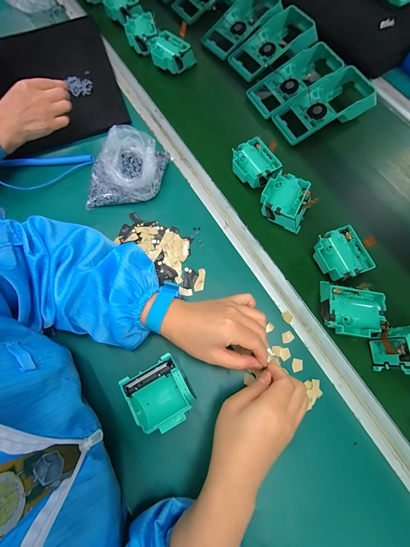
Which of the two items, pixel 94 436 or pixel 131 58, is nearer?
pixel 94 436

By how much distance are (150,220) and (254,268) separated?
191 mm

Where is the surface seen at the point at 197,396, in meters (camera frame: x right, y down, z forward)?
(-0.010, 0.167, 0.341)

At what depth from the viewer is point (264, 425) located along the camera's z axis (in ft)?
0.819

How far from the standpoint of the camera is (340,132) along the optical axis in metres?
0.500

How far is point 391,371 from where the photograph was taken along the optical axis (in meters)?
0.356

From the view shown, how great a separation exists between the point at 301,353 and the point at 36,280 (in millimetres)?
358

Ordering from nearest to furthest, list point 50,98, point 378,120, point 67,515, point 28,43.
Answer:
point 67,515
point 50,98
point 378,120
point 28,43

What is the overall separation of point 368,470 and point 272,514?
131mm

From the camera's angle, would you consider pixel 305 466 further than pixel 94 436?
Yes

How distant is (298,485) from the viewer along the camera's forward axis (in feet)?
1.039

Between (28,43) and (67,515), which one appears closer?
(67,515)

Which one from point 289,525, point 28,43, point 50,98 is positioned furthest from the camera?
point 28,43

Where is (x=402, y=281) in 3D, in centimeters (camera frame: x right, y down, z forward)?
(32.8, 1.3, 41.6)

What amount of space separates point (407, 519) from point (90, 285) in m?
0.470

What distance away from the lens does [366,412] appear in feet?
1.095

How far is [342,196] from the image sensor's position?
1.498 ft

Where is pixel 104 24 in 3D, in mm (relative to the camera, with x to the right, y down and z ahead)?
(-249, -616, 621)

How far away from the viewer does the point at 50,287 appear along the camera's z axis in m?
0.307

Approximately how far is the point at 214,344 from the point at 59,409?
0.168 m

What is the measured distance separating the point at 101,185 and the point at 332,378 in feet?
1.535

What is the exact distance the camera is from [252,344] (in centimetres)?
29.3

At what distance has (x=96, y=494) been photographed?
240 mm
